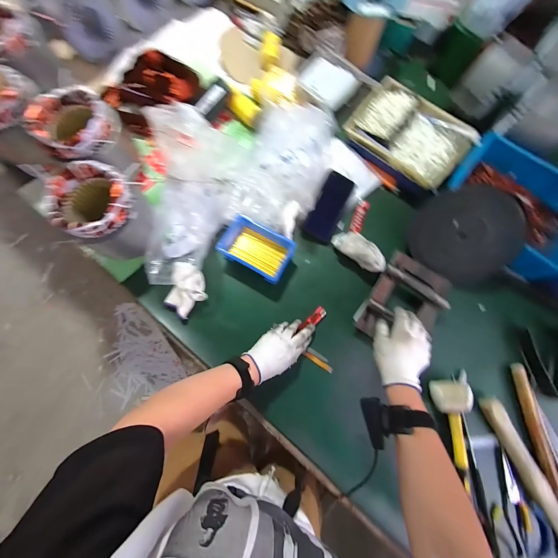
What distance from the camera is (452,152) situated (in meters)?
0.617

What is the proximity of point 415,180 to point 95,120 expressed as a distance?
0.693 m

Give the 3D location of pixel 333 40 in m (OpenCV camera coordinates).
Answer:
(0.147, -0.647, 0.712)

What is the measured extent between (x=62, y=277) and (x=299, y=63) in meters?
1.535

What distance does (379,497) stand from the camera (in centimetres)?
51.6

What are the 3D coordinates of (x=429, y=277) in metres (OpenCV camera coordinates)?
(0.332, -0.002, 0.578)

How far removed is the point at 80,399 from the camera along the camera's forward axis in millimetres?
1326

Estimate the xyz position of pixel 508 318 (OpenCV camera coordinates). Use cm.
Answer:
(54.6, 9.4, 62.4)

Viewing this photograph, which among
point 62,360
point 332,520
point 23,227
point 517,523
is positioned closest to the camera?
point 517,523

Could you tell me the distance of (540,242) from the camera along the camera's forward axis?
0.656 meters

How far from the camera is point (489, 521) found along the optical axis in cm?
51.8

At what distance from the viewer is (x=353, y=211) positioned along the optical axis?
2.092 feet

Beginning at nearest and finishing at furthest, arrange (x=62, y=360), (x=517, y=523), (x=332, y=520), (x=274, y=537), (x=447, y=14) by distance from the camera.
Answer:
(x=274, y=537) < (x=517, y=523) < (x=447, y=14) < (x=332, y=520) < (x=62, y=360)

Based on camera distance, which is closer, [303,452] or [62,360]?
[303,452]

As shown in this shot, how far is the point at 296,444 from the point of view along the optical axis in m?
0.535

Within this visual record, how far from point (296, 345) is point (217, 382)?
171 mm

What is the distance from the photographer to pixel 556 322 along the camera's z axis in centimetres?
59.3

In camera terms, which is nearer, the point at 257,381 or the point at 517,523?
the point at 257,381

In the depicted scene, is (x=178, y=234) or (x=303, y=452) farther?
(x=178, y=234)

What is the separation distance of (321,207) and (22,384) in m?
1.734

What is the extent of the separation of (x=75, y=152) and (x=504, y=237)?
85.9 cm

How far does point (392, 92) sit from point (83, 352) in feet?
5.608

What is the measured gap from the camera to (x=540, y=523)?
20.78 inches
